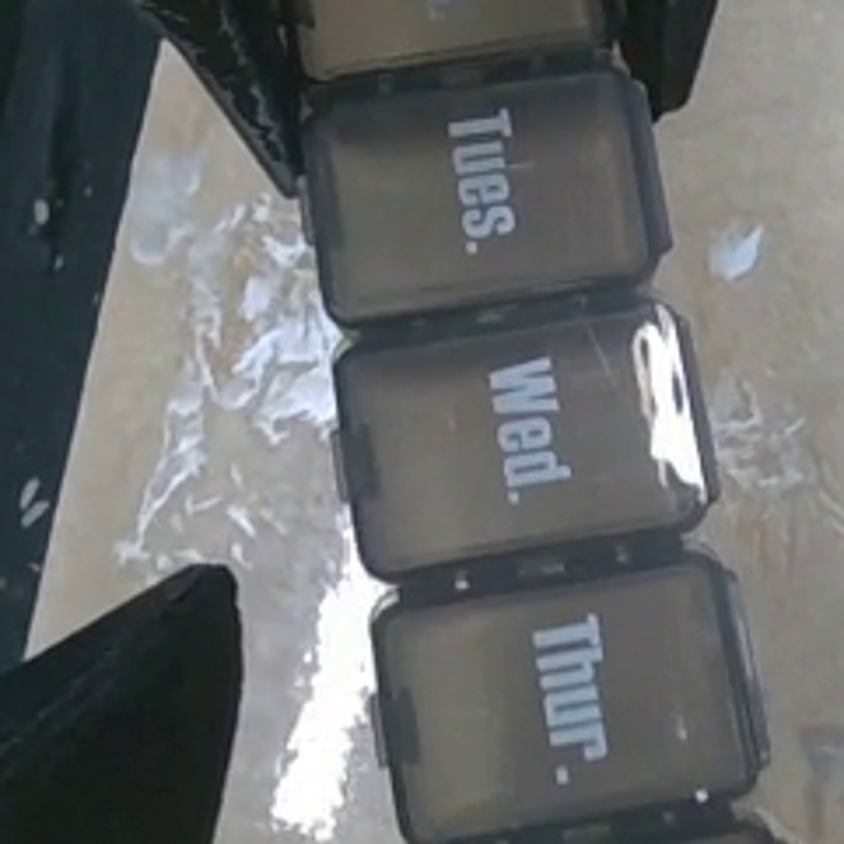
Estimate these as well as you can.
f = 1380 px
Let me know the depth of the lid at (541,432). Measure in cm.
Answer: Around 14.9 centimeters.
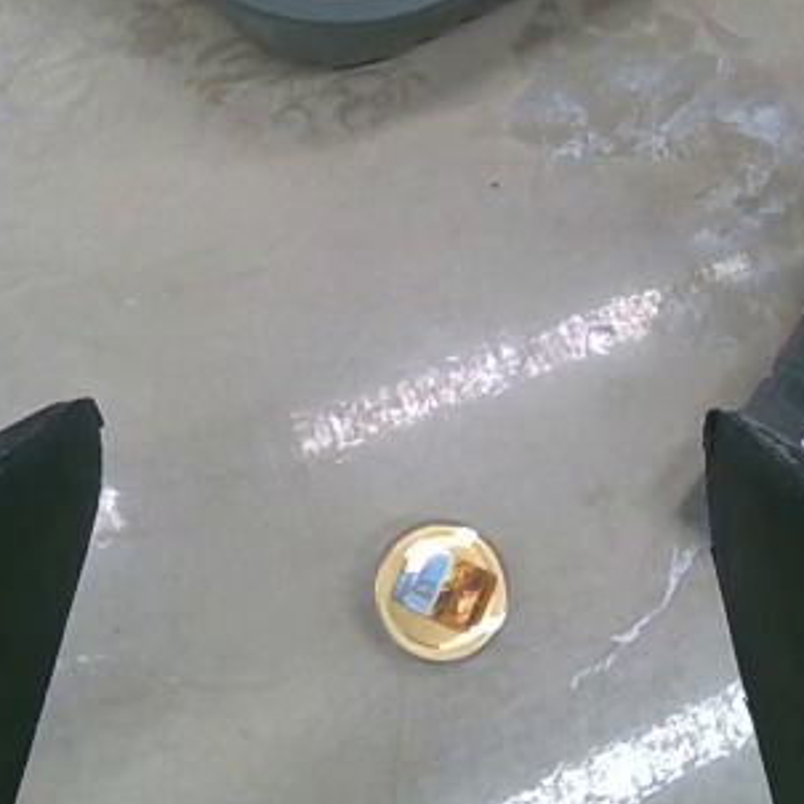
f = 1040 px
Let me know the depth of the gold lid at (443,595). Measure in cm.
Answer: Around 28.8 centimeters.
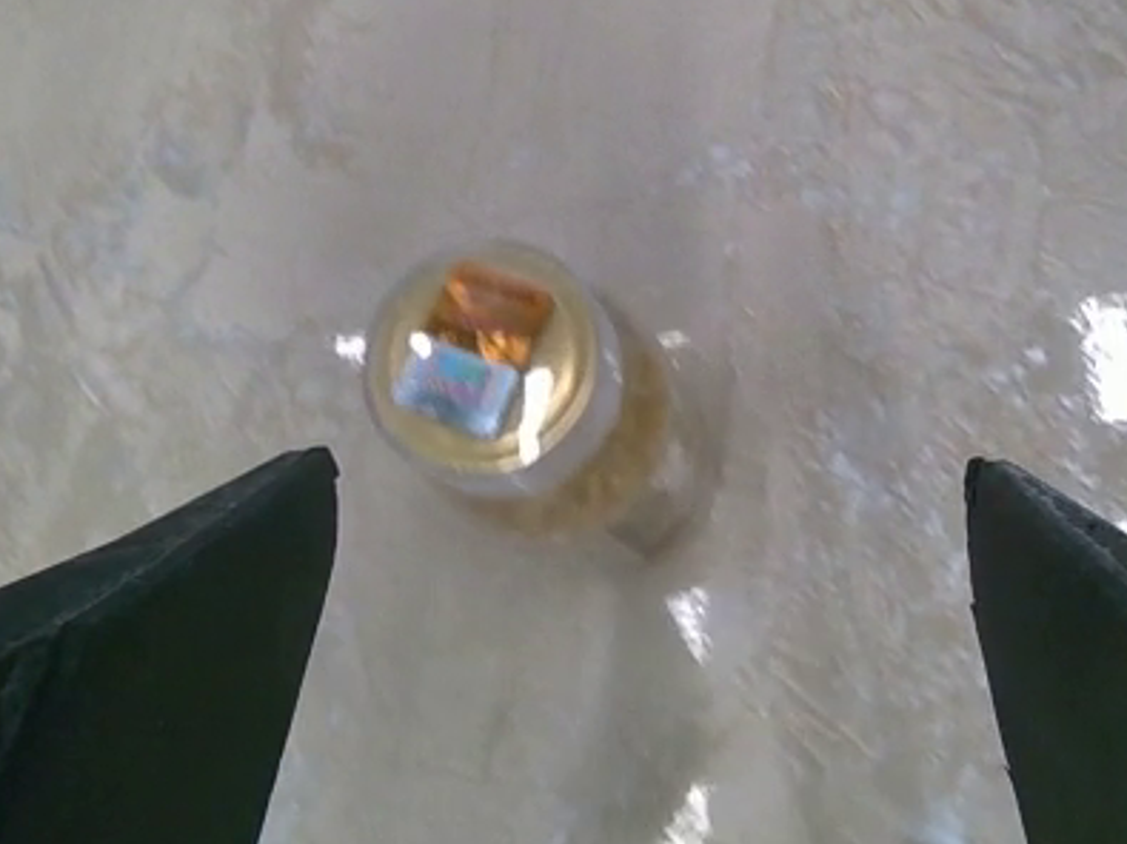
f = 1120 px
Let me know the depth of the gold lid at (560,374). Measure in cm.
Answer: Around 17.1 centimeters.
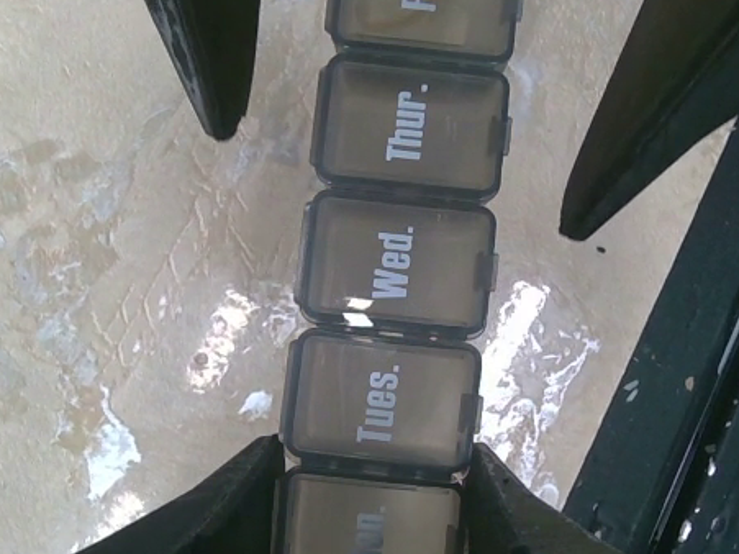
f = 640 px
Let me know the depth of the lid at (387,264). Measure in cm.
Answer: Around 12.9 centimeters.
